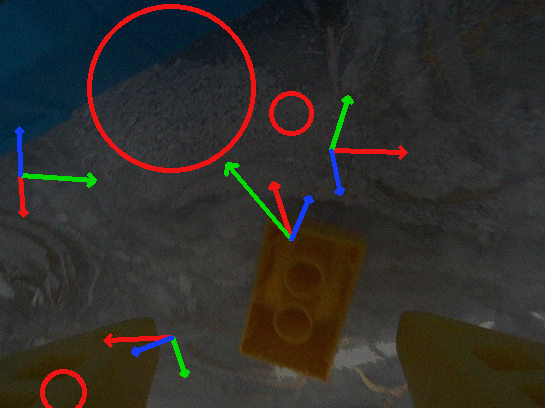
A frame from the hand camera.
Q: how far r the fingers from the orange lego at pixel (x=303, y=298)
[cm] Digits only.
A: 1.8
